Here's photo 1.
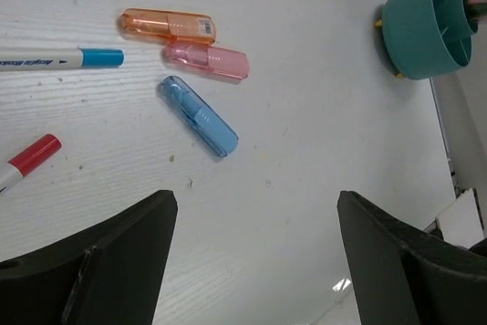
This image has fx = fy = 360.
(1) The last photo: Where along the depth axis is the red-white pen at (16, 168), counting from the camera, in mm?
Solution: 217
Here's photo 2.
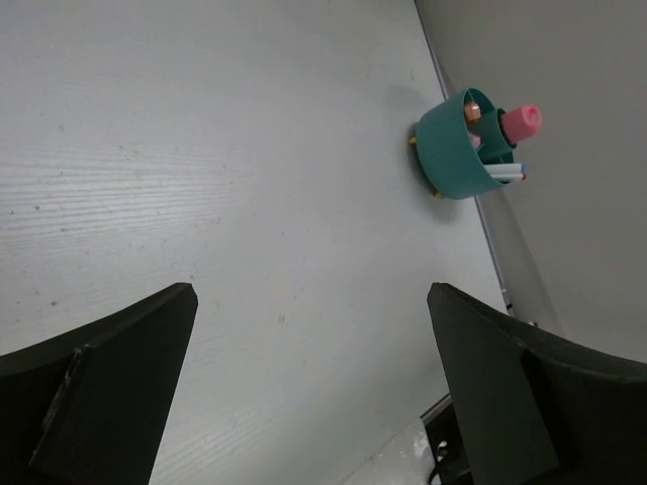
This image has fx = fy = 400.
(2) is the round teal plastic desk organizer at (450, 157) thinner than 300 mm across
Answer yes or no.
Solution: yes
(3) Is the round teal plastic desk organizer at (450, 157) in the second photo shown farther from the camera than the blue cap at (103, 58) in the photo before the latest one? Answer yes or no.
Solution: yes
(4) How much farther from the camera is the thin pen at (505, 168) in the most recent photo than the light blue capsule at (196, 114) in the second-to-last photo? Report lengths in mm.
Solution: 249
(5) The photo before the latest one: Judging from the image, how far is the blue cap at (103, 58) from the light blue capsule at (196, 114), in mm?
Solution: 82
